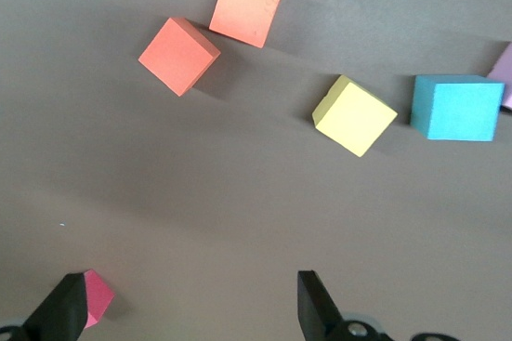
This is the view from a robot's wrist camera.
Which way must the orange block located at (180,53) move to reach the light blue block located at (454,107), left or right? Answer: Right.
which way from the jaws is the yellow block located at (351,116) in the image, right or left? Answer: Right.
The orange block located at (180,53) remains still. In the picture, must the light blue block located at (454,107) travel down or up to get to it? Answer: Up.
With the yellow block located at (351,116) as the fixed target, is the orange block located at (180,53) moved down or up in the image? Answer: Down.
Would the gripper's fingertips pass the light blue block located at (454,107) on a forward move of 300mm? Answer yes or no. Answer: Yes.
